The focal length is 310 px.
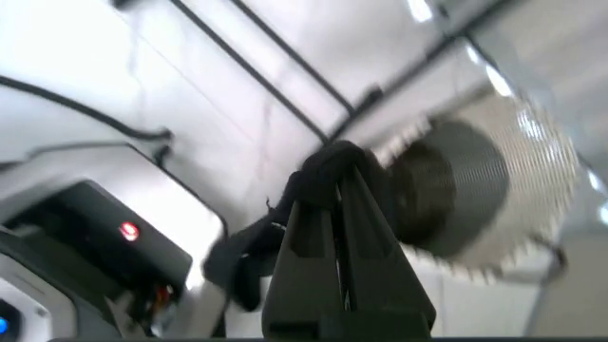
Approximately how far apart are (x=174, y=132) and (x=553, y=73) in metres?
1.30

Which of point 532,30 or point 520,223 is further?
point 532,30

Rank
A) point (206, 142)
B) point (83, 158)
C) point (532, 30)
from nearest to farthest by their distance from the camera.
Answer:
point (83, 158) < point (206, 142) < point (532, 30)

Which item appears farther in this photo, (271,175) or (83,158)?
(271,175)

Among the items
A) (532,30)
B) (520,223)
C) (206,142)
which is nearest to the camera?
(520,223)

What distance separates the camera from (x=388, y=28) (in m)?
1.13

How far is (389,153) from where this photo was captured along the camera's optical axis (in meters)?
0.52

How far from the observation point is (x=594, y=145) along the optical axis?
115.4 cm

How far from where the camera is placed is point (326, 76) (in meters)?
1.02

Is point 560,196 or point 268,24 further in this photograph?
point 268,24

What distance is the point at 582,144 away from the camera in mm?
1182

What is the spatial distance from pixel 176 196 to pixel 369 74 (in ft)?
2.56

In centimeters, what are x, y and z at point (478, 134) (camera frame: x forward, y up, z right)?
(76.9, 9.2, 44.6)

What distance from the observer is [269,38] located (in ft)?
3.25

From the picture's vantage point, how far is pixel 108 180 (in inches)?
22.26

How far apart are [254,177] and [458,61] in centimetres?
92.5

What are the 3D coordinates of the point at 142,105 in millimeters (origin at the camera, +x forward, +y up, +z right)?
(844, 179, -437)

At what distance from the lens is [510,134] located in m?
0.72

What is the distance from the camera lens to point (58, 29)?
813 millimetres

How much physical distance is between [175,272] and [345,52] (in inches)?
34.03

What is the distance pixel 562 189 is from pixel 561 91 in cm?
69.6

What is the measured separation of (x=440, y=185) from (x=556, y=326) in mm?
643

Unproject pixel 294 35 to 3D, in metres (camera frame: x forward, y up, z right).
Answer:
(1.019, 0.450, -0.022)
